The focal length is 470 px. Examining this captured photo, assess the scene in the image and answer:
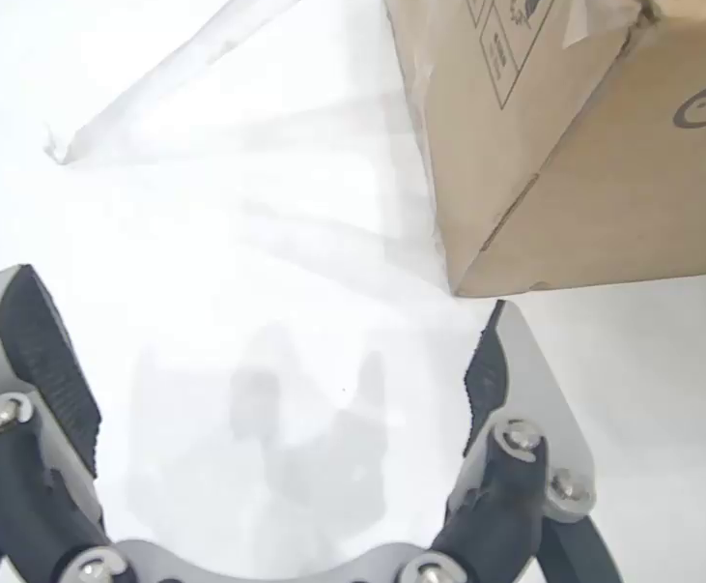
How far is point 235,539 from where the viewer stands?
0.203m

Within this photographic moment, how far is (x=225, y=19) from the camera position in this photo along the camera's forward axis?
0.595ft

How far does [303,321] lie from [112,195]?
0.469 feet

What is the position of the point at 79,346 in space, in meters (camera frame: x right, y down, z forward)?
(-0.146, 0.030, 0.227)

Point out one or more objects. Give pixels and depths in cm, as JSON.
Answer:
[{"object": "box", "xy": [609, 11], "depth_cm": 10.6}]

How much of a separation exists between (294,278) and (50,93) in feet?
0.754

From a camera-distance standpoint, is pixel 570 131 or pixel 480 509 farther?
pixel 570 131

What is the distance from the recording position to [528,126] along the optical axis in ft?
0.485

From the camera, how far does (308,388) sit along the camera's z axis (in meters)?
0.226

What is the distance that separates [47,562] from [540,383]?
9.8cm

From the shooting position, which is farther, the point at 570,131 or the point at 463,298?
the point at 463,298

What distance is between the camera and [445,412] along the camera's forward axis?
0.226 metres

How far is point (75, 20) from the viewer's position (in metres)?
0.312

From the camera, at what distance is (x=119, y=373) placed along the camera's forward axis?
22.3cm

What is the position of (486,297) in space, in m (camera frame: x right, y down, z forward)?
(0.065, 0.003, 0.247)

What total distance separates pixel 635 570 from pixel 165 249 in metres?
0.264

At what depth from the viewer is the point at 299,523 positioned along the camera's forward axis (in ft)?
0.680

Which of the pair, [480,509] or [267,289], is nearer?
[480,509]
